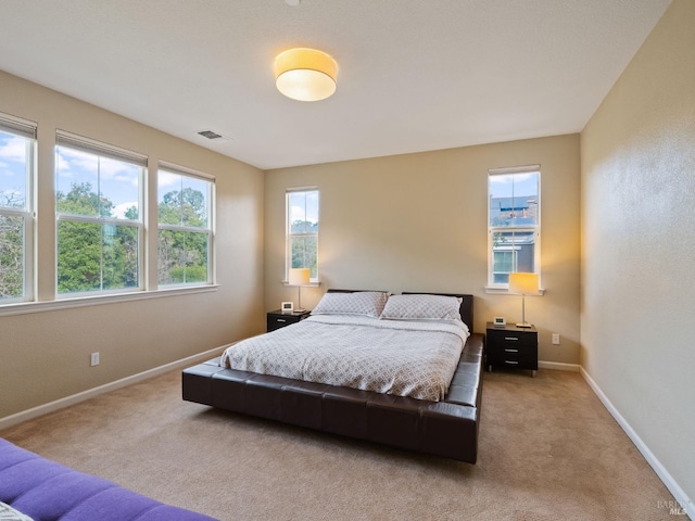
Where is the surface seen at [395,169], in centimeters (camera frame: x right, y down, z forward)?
(64, -121, 456)

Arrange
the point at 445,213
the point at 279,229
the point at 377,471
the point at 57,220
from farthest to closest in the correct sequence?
the point at 279,229 → the point at 445,213 → the point at 57,220 → the point at 377,471

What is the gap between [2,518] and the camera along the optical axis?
2.77 ft

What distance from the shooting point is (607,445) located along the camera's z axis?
2.30 metres

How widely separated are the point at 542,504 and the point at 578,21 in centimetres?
268

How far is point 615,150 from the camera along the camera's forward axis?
2730mm

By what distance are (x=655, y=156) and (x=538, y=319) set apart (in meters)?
2.27

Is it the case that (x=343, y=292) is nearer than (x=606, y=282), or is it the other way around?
(x=606, y=282)

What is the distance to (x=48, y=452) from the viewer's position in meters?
2.20

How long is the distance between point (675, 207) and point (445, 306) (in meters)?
2.21

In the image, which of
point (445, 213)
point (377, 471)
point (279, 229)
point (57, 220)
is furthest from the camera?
point (279, 229)

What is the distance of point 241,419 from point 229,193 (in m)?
3.03

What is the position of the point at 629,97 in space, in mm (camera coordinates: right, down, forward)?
(2015, -1169, 2451)

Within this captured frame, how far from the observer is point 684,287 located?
1.78 m

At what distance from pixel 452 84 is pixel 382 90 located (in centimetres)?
54

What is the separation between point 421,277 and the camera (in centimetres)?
440

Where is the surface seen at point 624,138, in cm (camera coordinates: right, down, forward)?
(206, -91, 255)

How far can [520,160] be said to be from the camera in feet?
13.1

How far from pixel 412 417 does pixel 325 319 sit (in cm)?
197

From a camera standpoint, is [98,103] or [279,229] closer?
[98,103]

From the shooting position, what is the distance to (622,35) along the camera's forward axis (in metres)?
2.13

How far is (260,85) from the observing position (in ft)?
8.96
